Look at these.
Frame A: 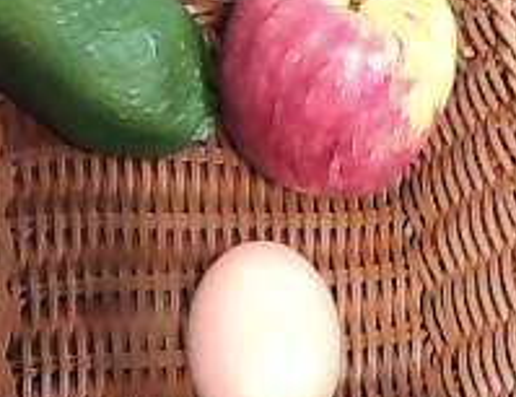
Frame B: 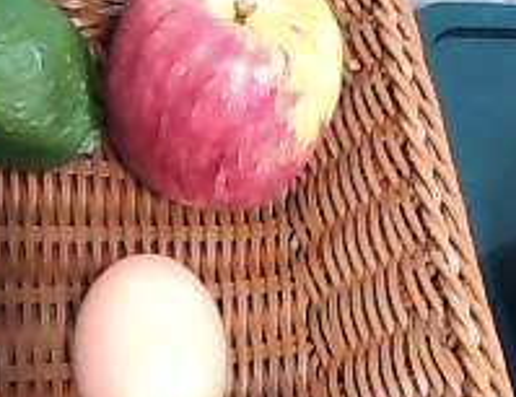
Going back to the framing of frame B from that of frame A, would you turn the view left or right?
right
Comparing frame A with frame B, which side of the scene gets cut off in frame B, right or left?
left
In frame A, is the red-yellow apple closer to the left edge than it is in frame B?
no
